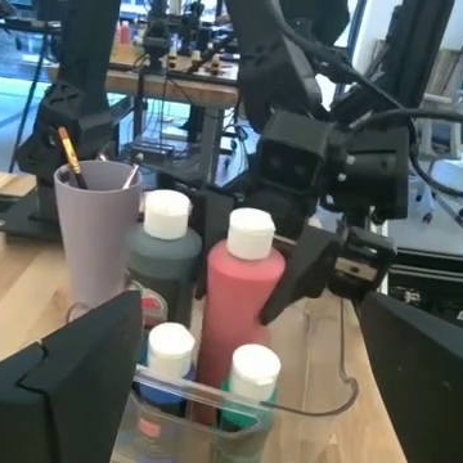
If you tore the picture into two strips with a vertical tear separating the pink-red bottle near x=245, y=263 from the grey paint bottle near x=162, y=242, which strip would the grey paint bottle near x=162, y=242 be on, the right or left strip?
Left.
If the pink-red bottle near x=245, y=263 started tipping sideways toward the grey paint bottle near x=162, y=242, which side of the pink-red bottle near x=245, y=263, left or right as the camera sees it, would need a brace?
Left.
